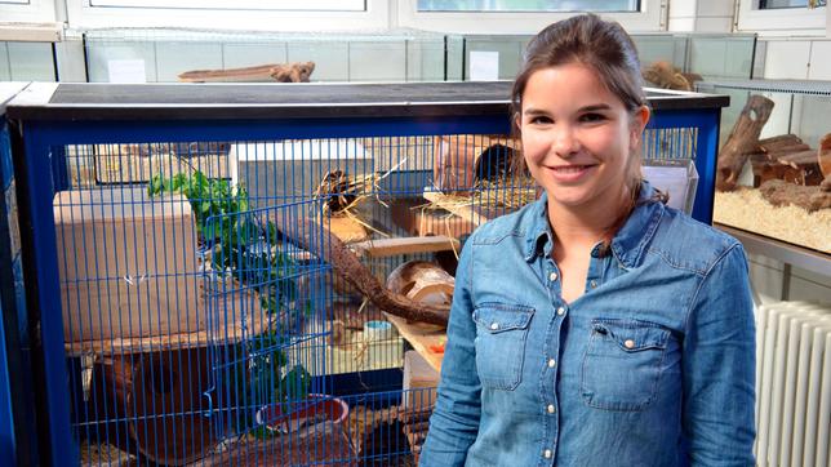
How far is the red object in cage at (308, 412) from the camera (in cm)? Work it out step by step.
Edges: (257, 426), (348, 405)
Real size ≈ 24.2 cm
Apparent size = √((348 - 257)² + (426 - 405)²) = 93 px
Focal length ≈ 860 px
Distance from the camera = focal length × real size / apparent size = 860 × 24.2 / 93 = 223.8 cm
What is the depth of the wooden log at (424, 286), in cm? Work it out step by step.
Edges: (387, 279), (453, 293)
Real size ≈ 18.6 cm
Apparent size = √((453 - 387)² + (293 - 279)²) = 67 px
Distance from the camera = focal length × real size / apparent size = 860 × 18.6 / 67 = 238.7 cm
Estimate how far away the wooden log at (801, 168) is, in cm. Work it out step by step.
Edges: (782, 179), (821, 170)
Real size ≈ 12.0 cm
Apparent size = √((821 - 782)² + (179 - 170)²) = 40 px
Distance from the camera = focal length × real size / apparent size = 860 × 12.0 / 40 = 258.0 cm
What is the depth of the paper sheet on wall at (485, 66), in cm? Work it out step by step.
Edges: (467, 66), (499, 66)
Real size ≈ 13.2 cm
Apparent size = 499 - 467 = 32 px
Distance from the camera = focal length × real size / apparent size = 860 × 13.2 / 32 = 354.8 cm
